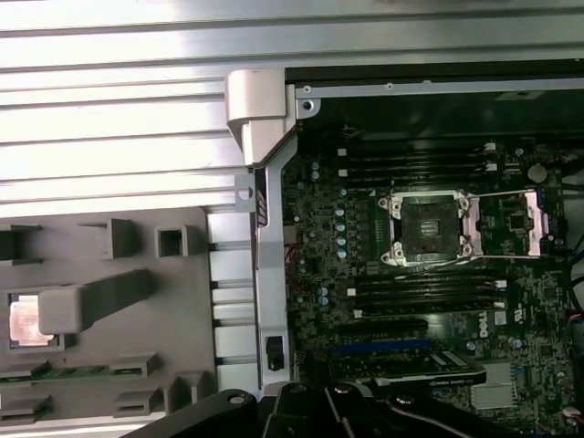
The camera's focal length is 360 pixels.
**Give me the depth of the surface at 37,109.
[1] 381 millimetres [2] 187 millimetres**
1

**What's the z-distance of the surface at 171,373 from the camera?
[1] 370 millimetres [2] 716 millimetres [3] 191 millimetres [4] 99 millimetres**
1

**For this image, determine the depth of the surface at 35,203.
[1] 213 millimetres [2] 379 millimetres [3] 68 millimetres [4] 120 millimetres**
2

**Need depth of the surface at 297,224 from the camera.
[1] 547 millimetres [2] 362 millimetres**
2

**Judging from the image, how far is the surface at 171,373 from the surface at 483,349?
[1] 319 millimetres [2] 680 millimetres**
1

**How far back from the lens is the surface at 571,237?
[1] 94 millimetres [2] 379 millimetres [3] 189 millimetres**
2

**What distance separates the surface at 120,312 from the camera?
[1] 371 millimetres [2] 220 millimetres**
1

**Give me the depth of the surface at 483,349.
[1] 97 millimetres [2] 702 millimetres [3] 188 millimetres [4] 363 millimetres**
4

